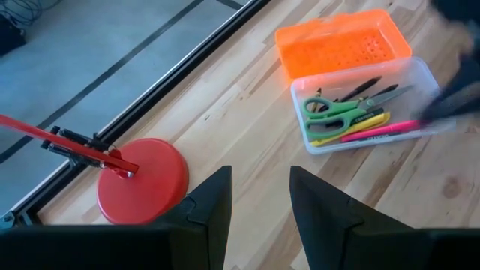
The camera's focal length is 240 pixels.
> How far do the arm's fingertips sit from the pink pen? (Unit: cm) Answer in JSON.
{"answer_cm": 35.2}
